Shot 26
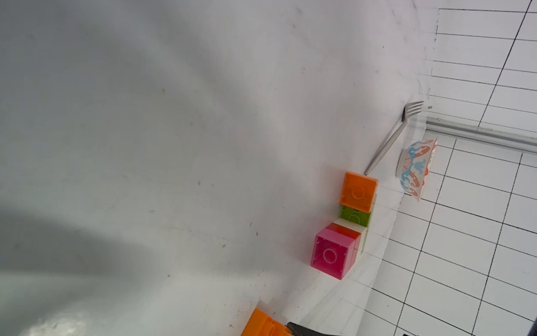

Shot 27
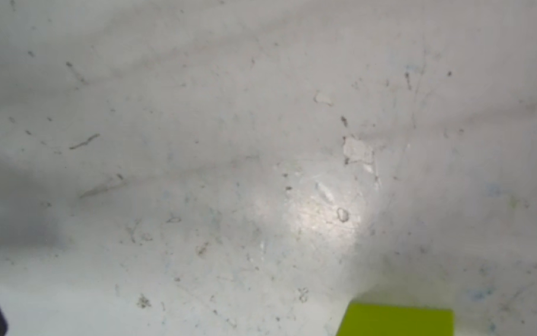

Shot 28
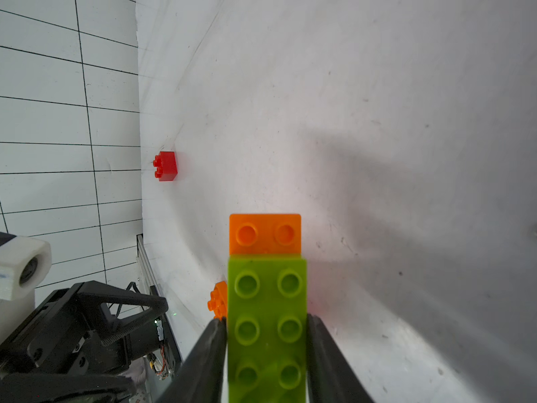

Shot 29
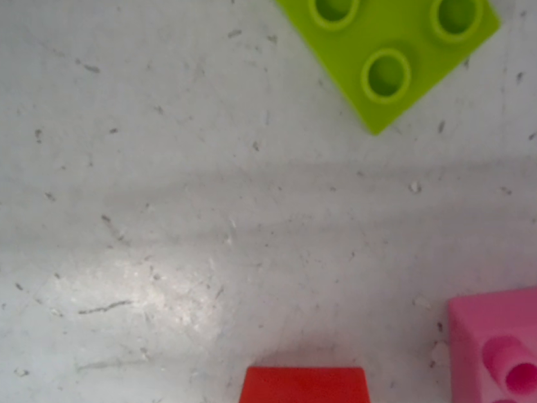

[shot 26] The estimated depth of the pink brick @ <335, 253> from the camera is 25 centimeters.
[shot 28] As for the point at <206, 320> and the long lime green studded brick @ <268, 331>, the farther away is the point at <206, 320>.
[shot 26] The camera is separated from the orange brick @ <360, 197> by 28 centimeters.
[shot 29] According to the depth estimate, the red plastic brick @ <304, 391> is 10 centimeters from the camera.
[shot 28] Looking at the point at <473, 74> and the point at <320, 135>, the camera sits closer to the point at <473, 74>.
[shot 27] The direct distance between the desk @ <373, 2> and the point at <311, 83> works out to 2 centimeters.
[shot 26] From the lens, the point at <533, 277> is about 62 centimeters away.
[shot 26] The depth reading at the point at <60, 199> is 8 centimeters.
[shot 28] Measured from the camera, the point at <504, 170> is 7 centimeters away.
